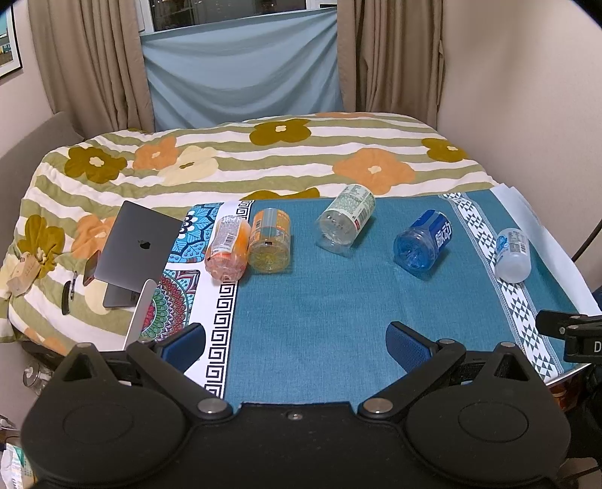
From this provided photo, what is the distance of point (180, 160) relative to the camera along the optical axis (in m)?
1.056

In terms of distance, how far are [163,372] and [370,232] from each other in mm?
417

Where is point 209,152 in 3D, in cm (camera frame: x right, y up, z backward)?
(-34.7, 43.6, -104.1)

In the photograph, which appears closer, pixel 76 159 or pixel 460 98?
pixel 76 159

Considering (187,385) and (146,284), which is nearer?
(187,385)

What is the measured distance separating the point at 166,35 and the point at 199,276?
59.75 inches

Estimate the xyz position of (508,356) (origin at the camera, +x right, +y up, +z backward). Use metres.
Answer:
(0.077, -0.035, -0.076)

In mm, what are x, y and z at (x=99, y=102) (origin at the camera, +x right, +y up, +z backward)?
(-1079, 871, -1080)

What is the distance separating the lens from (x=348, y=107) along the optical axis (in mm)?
1425

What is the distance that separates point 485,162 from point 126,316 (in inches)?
58.25

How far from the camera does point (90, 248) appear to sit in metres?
0.759

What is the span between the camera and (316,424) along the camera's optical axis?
0.055 meters

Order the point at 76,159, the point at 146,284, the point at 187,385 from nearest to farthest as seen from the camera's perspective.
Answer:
the point at 187,385
the point at 146,284
the point at 76,159

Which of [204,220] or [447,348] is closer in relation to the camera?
[447,348]

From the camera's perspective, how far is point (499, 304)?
0.334m

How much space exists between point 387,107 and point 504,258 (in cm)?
138.3

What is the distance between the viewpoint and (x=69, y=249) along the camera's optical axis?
0.733m

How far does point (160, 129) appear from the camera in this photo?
1.472 metres

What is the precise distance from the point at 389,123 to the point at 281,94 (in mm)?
675

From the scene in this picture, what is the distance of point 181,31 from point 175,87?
353 mm

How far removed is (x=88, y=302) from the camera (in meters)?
0.613

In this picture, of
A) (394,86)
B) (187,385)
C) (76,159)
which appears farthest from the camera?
(394,86)

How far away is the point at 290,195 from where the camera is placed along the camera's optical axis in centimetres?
84.0
